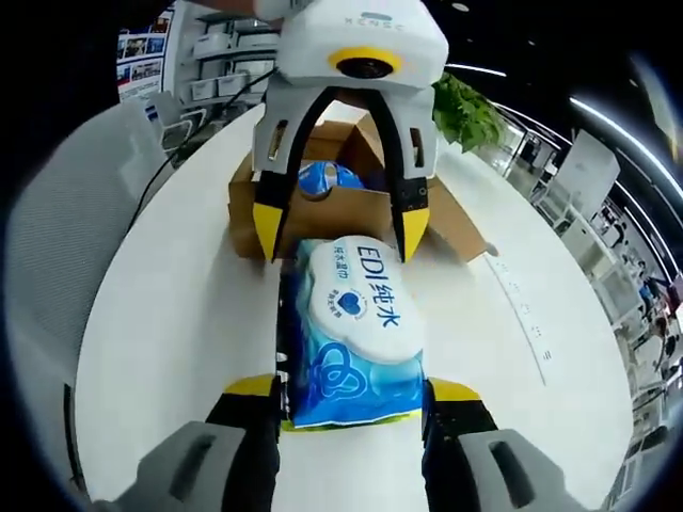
Question: In three-dimensional space, how far apart are pixel (327,338) and pixel (227,131) in cm?
Answer: Roughly 70.2 cm.

Question: how far away is pixel (260,324) from the camera in this shot
Report lengths in cm.
Answer: Roughly 18.2 cm.

Question: So how far is pixel (260,324) from pixel (347,111) in cm?
Answer: Roughly 117.5 cm.

